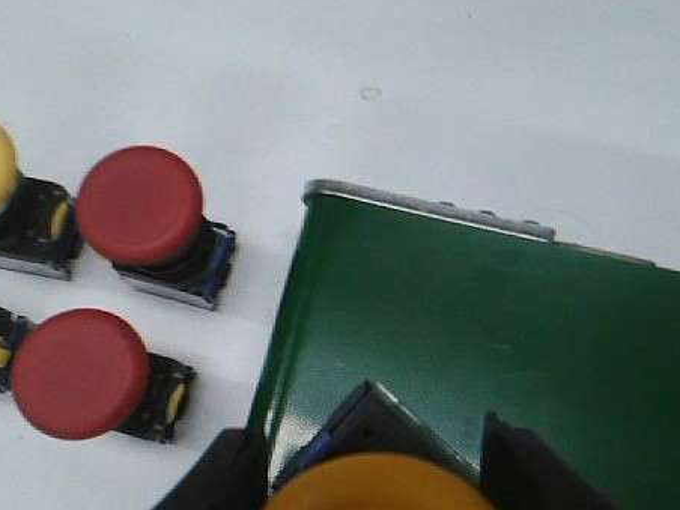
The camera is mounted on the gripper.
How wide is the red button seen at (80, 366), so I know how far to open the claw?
3.8 centimeters.
